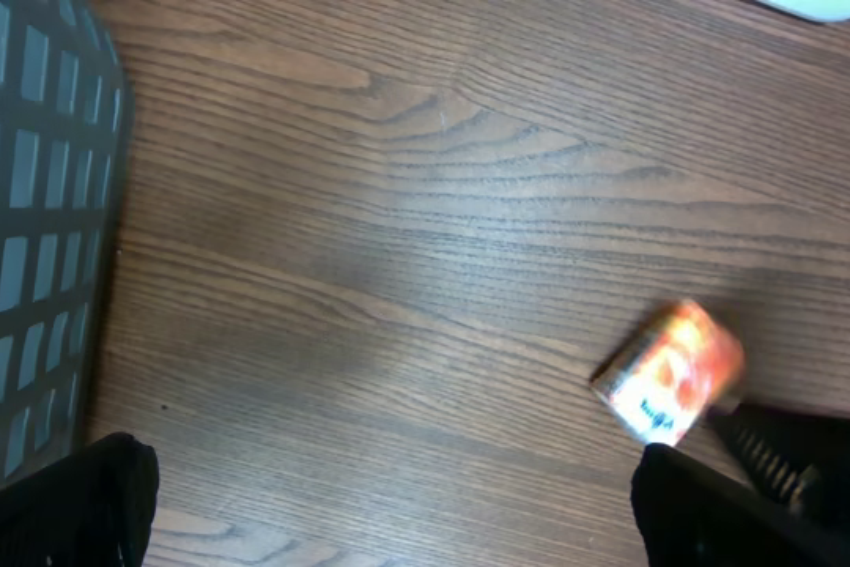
fingertip plane to the orange box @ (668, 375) ... 17 centimetres
the orange box left or right of hand ... right
